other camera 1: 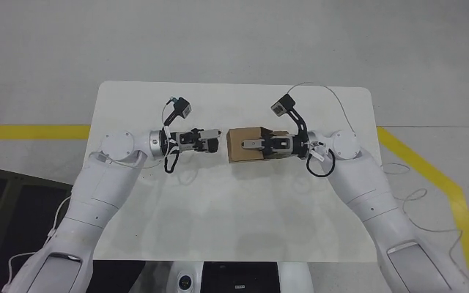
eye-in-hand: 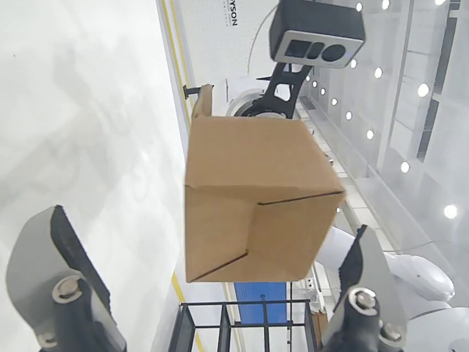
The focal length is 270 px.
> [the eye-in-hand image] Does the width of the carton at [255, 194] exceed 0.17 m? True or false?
false
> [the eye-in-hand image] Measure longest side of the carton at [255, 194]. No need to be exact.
0.11 m
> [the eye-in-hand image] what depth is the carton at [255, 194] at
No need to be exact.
0.13 m
